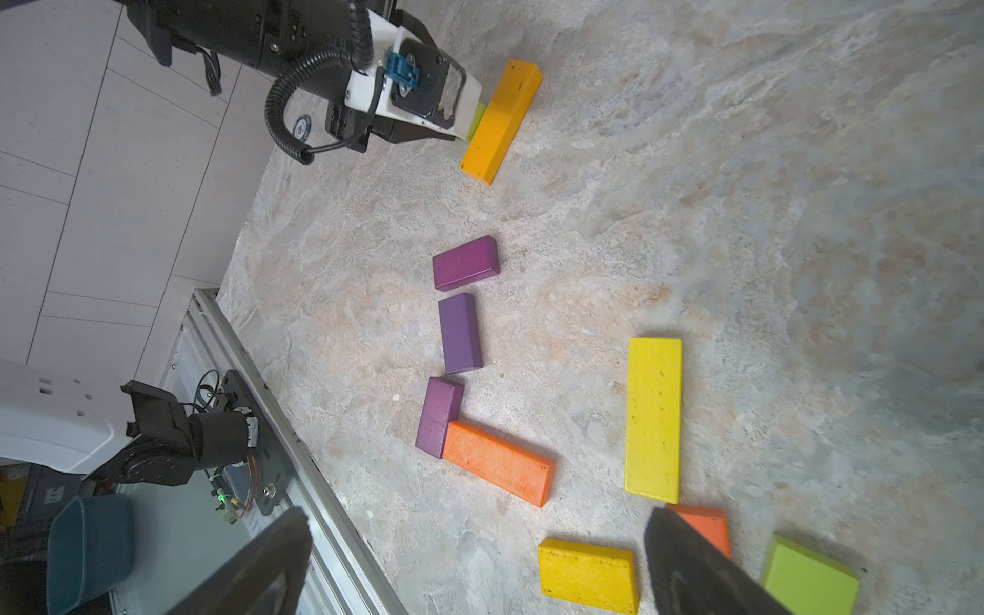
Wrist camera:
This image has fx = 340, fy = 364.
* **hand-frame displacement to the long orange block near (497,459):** right 14 millimetres, down 115 millimetres, forward 131 millimetres
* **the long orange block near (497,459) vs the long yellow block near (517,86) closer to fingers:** the long orange block
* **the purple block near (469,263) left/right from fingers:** left 9 millimetres
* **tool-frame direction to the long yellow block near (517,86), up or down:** up
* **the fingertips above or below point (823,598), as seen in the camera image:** above
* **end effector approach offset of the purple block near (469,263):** 227 millimetres
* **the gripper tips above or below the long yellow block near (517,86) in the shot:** below
